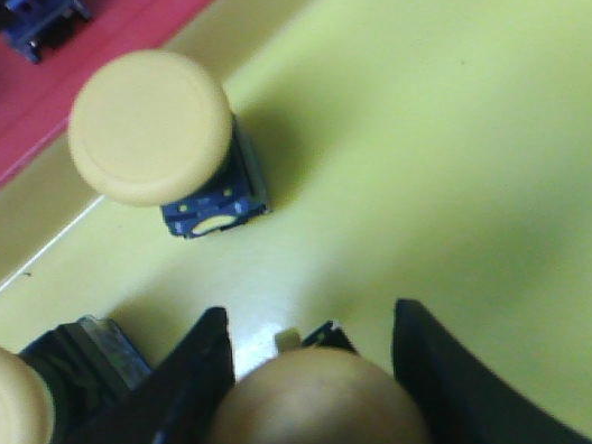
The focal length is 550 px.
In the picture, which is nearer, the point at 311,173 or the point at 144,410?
the point at 144,410

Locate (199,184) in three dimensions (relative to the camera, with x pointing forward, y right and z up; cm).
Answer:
(12.9, -2.3, 0.9)

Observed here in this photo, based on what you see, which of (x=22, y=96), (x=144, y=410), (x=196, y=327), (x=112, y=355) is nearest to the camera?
(x=144, y=410)

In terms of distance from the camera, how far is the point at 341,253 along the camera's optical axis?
0.195 meters

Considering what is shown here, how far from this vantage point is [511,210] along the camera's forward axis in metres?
0.189

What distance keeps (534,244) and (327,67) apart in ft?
0.319

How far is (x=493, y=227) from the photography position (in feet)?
0.620

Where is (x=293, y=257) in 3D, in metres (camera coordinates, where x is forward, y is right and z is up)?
(0.197, -0.001, -0.013)

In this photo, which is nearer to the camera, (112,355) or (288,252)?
(112,355)

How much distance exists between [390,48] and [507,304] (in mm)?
101

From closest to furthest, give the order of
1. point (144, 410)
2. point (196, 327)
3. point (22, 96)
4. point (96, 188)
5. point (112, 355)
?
1. point (144, 410)
2. point (196, 327)
3. point (96, 188)
4. point (112, 355)
5. point (22, 96)

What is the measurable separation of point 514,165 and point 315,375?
0.431ft

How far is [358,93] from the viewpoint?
0.667 feet

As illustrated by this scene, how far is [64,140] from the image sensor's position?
0.183m

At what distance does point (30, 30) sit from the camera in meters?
0.200

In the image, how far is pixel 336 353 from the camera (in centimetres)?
9.7

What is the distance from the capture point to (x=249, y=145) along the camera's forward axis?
19.0 centimetres

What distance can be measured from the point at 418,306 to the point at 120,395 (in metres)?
0.097

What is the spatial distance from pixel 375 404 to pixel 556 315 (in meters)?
0.119

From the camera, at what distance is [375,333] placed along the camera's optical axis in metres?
0.189

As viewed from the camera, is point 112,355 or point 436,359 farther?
point 112,355

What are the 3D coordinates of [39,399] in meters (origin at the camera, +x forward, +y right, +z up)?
(0.124, -0.055, -0.038)

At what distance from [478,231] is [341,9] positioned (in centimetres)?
9.9
